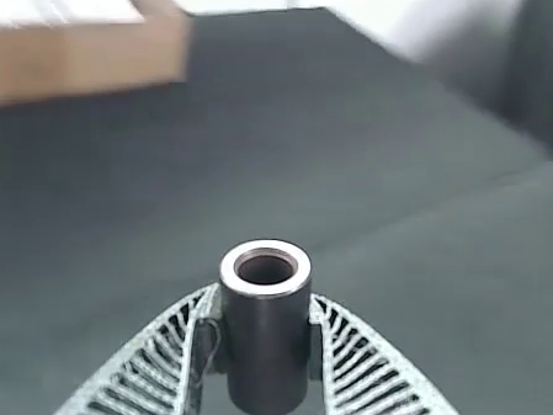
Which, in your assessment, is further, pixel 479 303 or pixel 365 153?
pixel 365 153

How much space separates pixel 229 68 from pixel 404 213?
198 mm

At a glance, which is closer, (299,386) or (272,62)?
(299,386)

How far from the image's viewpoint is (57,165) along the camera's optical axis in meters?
0.32

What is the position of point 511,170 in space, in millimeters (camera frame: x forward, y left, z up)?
(405, -174, 27)

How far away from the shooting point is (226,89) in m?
0.42

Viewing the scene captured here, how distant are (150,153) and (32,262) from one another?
106mm

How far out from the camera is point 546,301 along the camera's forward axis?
0.30 metres

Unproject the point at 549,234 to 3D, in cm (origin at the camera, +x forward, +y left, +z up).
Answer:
(34.9, -17.5, -1.7)

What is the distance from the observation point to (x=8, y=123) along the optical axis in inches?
13.35

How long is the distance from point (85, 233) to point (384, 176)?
0.628ft

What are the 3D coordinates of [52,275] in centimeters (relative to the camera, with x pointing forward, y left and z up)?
(25.7, 10.2, -3.1)

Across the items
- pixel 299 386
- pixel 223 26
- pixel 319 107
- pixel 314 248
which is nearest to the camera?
pixel 299 386

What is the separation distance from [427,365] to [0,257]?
202 millimetres

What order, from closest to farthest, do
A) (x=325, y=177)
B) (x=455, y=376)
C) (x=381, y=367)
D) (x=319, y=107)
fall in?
(x=381, y=367), (x=455, y=376), (x=325, y=177), (x=319, y=107)

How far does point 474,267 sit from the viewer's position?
310 millimetres

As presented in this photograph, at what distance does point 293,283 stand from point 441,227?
243mm

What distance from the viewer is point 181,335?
0.11m

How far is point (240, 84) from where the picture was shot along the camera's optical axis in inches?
17.07

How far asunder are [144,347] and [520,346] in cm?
22.3

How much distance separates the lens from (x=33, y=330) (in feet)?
0.77

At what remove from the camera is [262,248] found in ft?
0.40
